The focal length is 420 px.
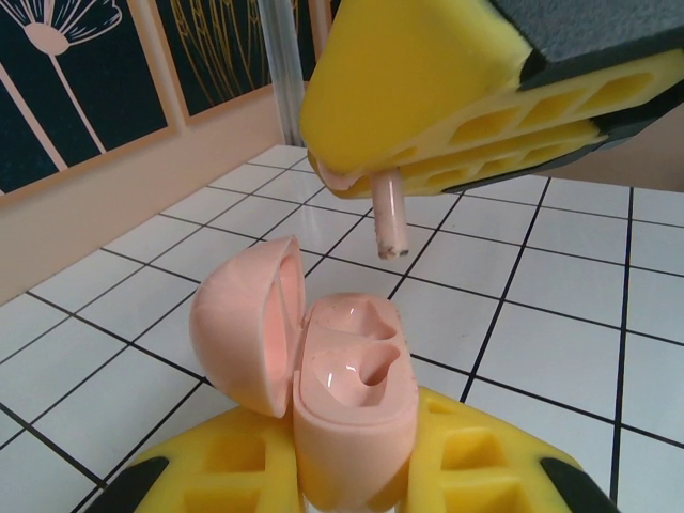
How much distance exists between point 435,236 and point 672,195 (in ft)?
1.024

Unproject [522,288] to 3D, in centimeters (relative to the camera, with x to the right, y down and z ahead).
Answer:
(17.9, 2.9, 41.4)

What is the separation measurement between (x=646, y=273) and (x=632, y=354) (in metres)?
0.121

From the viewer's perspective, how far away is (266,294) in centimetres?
6.6

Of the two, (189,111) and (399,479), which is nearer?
(399,479)

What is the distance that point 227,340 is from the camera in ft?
0.204

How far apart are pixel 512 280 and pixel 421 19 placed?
15.84 inches

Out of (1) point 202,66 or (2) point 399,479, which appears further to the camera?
(1) point 202,66

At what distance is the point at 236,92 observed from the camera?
28.38 inches

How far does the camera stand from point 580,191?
1.831 ft

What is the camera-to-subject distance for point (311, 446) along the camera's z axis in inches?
2.46

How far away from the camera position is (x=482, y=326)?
37.8 centimetres

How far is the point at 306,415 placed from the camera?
0.205 feet

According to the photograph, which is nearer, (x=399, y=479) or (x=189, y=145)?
(x=399, y=479)

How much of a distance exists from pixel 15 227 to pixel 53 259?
0.192 feet

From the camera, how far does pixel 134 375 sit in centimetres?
37.2

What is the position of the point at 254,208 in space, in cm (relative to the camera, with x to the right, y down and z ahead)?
(-12.4, -7.3, 61.6)

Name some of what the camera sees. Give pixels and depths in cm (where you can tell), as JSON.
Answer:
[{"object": "tiled floor", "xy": [556, 278], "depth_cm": 42.1}, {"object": "charging case", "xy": [353, 401]}]
